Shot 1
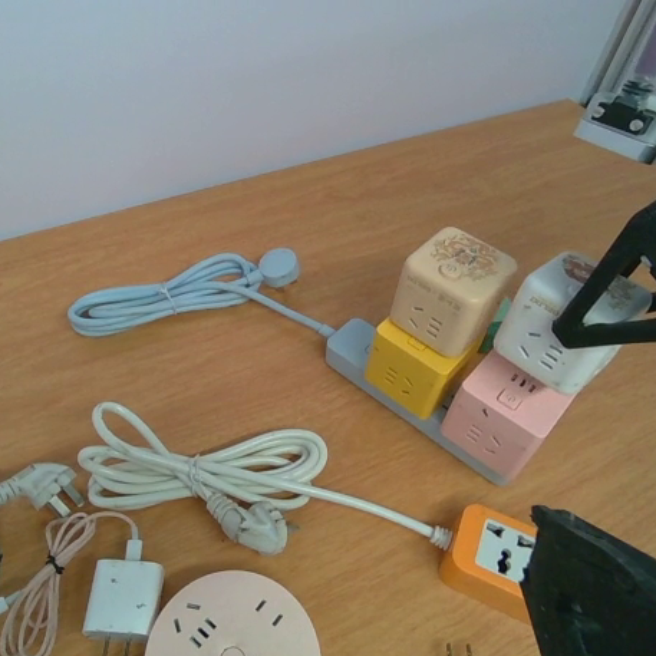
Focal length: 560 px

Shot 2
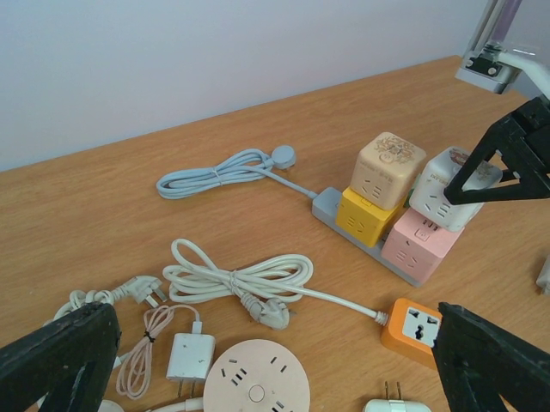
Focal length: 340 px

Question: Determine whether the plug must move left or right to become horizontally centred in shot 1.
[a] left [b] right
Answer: a

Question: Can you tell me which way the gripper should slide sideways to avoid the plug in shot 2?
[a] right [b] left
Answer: b

